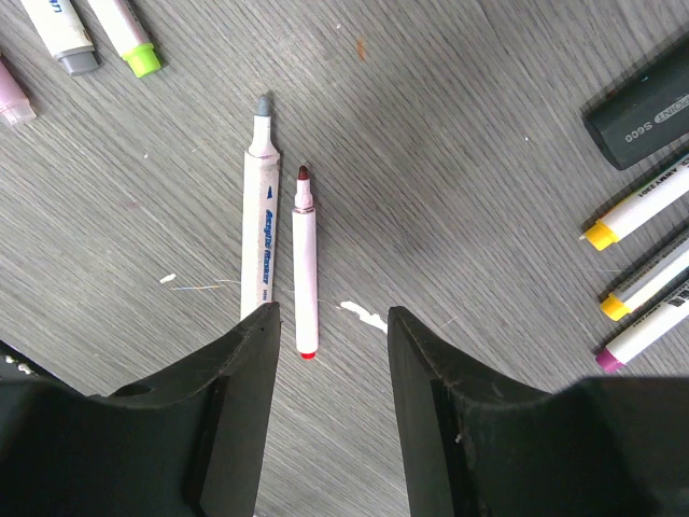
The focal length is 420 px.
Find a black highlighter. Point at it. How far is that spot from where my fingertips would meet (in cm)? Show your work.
Where the fingertips would meet: pixel (332, 314), depth ≈ 14.9 cm
Black highlighter: pixel (644, 115), depth ≈ 13.2 cm
Forward = object depth − fingertip depth = 13.2 − 14.9 = -1.7 cm
Right of the fingertips ≈ 9.9 cm
Down from the fingertips ≈ -6.4 cm
Distance = √(forward² + right² + down²) = √((-1.7)² + 9.9² + (-6.4)²) = 11.9 cm
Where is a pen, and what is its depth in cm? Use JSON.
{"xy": [305, 212], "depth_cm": 15.9}
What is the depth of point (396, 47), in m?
0.137
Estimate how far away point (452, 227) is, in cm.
16.6
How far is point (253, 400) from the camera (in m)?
0.105
